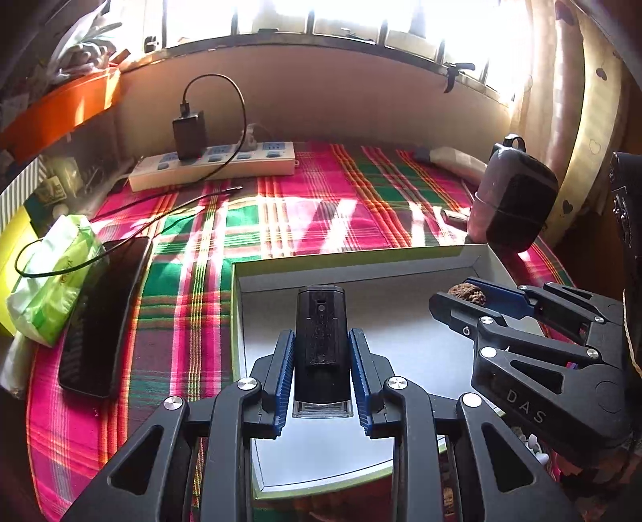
The depth offset of pixel (444,214) relative to the white box @ (401,273) is 3.6 inches.
The distance from the camera to pixel (309,207) is 10.6 inches.
Relative to the camera, pixel (147,317) sits at a depth of 6.4 inches.
